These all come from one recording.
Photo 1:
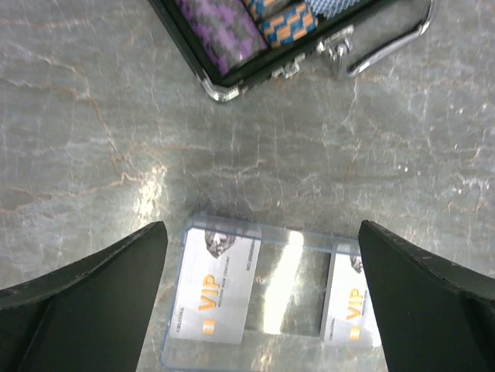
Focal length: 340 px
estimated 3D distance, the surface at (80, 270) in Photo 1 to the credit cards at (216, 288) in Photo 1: 17 cm
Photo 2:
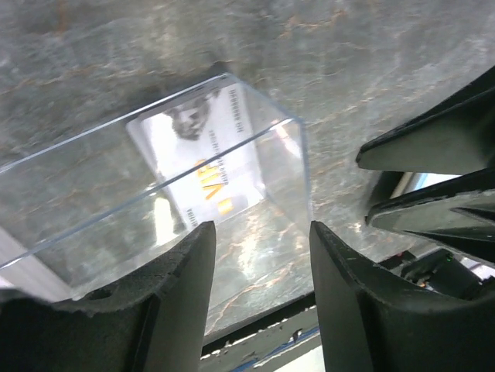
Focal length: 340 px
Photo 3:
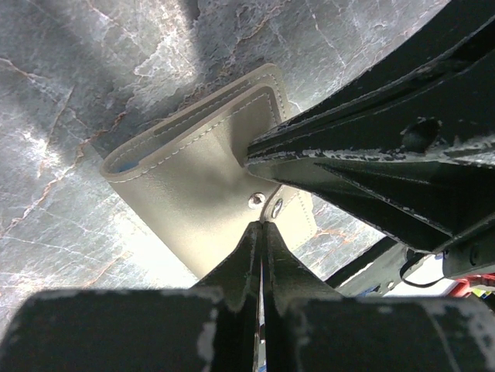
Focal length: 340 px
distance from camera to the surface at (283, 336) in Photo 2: 40 cm
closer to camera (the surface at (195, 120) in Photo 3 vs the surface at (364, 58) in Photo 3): the surface at (195, 120) in Photo 3
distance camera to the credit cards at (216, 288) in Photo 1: 25 cm
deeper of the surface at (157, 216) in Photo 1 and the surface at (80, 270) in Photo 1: the surface at (157, 216) in Photo 1
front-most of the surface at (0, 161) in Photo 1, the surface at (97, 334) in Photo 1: the surface at (97, 334) in Photo 1
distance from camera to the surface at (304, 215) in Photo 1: 29 cm
